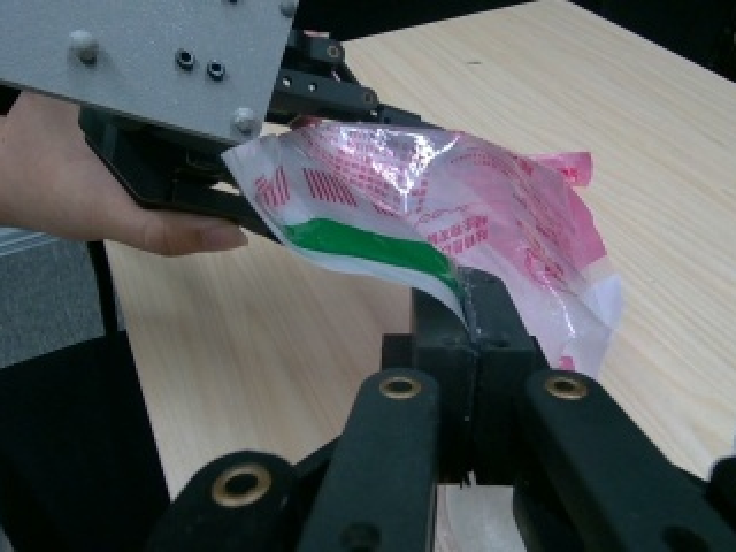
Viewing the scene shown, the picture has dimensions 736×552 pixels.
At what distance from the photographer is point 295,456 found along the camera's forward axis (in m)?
0.249

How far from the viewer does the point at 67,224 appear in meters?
0.205

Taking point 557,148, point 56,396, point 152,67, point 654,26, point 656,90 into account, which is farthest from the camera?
point 654,26

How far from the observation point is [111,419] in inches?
13.87

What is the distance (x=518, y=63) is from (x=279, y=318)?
0.391m

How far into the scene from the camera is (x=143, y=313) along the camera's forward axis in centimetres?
31.3

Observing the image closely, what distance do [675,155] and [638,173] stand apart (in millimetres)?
49

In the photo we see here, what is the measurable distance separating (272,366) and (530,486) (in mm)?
222

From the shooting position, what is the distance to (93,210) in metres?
0.194

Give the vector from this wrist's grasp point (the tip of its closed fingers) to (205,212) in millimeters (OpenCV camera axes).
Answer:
(-76, -29, 75)

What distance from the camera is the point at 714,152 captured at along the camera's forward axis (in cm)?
40.4

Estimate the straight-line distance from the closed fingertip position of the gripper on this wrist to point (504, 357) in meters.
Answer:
0.031

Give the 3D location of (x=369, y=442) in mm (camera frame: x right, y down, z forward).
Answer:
(0, 21, 63)

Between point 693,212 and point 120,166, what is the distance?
374 millimetres

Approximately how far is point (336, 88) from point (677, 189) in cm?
31.1

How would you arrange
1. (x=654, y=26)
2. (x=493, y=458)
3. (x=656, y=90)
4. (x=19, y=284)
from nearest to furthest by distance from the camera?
(x=493, y=458) → (x=656, y=90) → (x=19, y=284) → (x=654, y=26)

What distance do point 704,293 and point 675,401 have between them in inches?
3.55

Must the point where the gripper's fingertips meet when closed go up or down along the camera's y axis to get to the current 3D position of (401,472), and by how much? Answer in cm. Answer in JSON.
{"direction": "down", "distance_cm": 1.6}

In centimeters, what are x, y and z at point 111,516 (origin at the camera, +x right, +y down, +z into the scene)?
(-15.7, 14.8, 31.9)

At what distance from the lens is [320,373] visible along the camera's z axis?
0.914 feet

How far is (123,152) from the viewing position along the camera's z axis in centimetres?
16.3

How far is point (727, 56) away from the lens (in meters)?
1.494

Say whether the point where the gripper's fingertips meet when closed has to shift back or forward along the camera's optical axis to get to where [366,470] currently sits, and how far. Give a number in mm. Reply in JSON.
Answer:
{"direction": "back", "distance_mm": 53}

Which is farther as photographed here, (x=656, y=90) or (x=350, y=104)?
(x=656, y=90)

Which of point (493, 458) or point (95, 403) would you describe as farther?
point (95, 403)

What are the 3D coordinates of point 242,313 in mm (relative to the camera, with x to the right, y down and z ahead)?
(-75, 23, 309)

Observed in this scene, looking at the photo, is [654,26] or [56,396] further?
[654,26]
